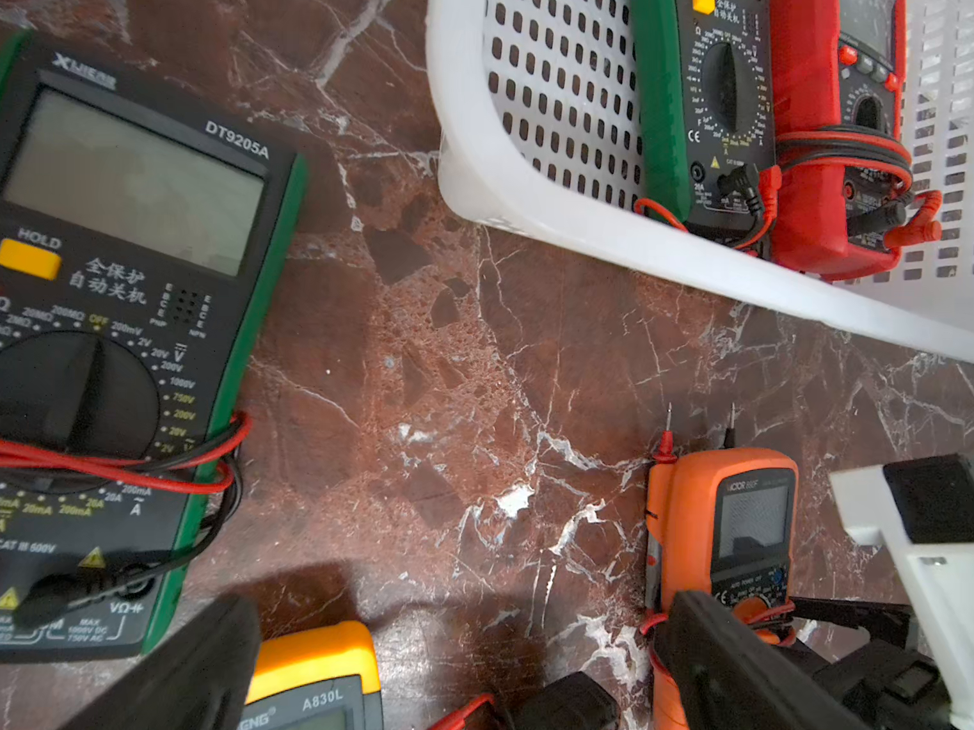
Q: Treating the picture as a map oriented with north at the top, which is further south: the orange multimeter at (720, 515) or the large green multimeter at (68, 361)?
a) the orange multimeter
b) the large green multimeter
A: a
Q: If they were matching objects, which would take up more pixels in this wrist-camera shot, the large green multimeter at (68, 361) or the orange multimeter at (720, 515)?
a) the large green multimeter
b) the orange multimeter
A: a
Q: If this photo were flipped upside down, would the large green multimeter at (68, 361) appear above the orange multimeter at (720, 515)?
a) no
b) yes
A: a
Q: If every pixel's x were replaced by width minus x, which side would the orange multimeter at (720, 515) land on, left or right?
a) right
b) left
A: b
